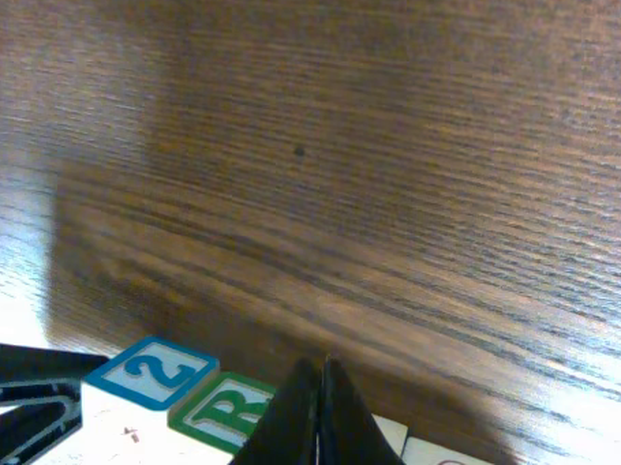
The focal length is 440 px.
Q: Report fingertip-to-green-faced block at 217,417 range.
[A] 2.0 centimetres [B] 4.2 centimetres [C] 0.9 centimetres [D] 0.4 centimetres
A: [B] 4.2 centimetres
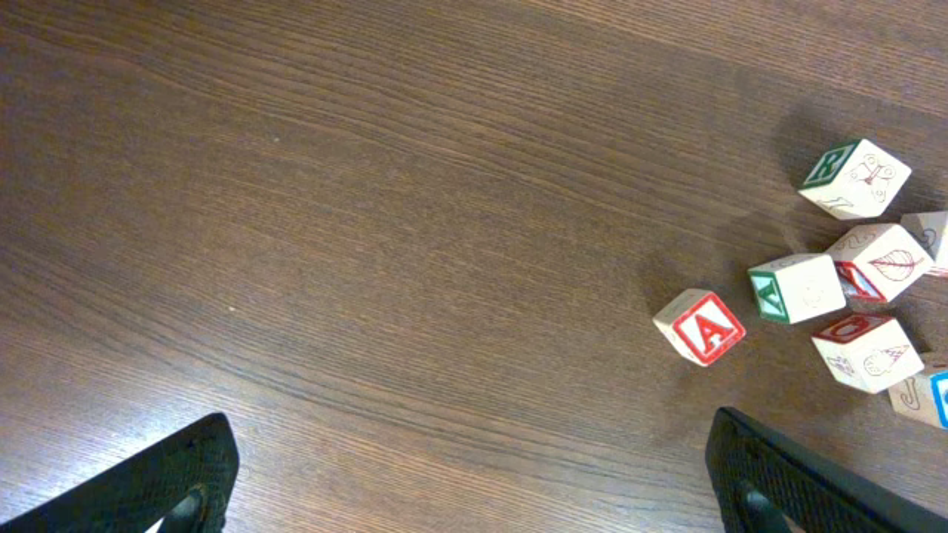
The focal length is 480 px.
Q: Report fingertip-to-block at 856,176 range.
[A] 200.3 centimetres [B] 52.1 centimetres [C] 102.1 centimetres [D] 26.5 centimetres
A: [D] 26.5 centimetres
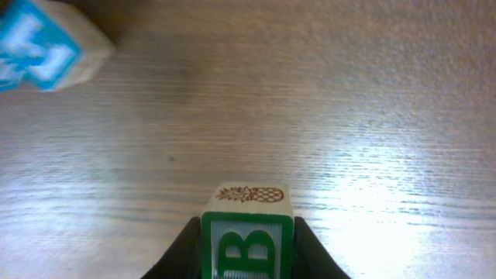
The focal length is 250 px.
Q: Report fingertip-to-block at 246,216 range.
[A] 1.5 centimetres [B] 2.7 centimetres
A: [B] 2.7 centimetres
